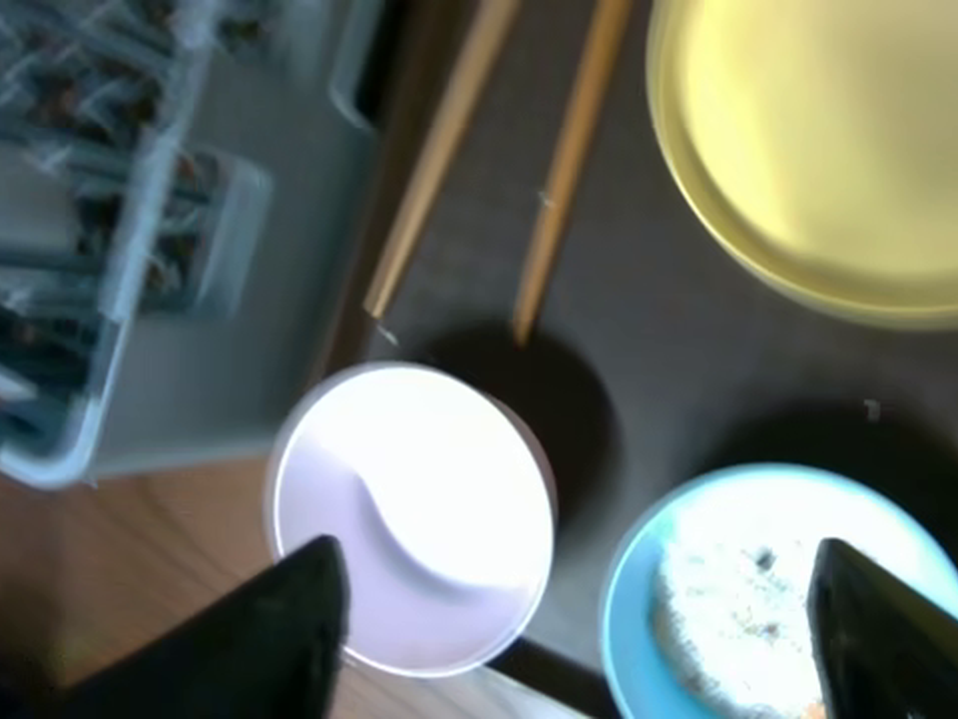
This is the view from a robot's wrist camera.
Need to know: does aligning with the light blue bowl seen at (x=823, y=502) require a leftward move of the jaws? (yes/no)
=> No.
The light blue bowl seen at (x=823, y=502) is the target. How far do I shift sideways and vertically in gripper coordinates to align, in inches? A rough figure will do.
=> Shift 3 in to the right and 3 in down.
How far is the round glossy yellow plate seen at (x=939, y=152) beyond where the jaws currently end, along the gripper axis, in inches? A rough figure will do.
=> Approx. 7 in.
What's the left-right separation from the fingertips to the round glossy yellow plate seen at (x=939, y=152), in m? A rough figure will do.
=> Approximately 0.13 m to the right.
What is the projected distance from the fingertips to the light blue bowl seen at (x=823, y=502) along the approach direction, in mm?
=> 116 mm ahead.
